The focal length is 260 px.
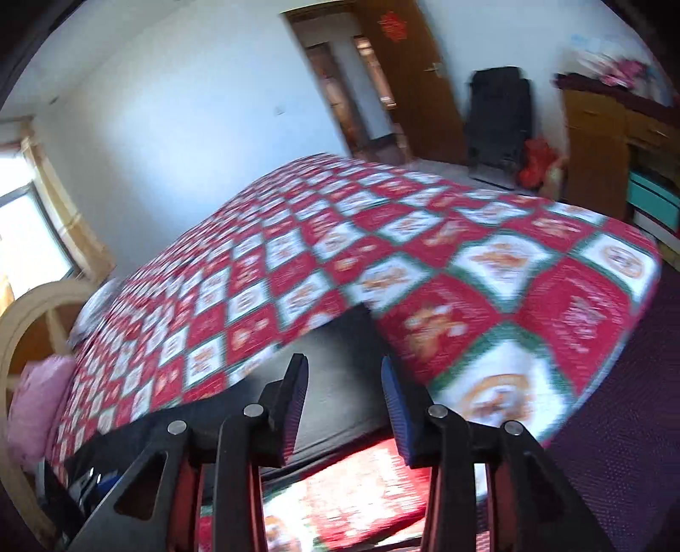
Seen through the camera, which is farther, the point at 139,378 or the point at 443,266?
the point at 139,378

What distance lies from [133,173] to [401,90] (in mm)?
2672

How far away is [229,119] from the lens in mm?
1780

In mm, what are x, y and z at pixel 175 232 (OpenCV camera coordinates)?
(-1589, -582, 2116)

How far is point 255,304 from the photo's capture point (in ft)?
1.42

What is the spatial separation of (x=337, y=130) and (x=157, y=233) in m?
1.98

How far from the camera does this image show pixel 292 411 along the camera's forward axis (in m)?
0.09

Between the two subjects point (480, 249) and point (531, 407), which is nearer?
point (531, 407)

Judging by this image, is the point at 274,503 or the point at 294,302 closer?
the point at 274,503

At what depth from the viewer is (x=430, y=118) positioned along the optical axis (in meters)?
1.94

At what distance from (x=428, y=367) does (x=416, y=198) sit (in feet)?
1.25

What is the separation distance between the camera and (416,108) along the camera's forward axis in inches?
78.78

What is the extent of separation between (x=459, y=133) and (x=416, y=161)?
0.87m

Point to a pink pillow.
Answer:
[38, 399]

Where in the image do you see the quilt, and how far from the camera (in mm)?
(382, 237), 391 mm

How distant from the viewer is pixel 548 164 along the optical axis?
3.373 ft

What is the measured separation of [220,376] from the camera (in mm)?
330

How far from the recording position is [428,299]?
0.747 feet

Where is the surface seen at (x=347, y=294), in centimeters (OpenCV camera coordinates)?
(0.8, 0.1, 32.0)

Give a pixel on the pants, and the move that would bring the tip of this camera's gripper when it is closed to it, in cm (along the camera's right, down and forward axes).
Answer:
(340, 382), offset (-0.2, 3.2, 6.5)
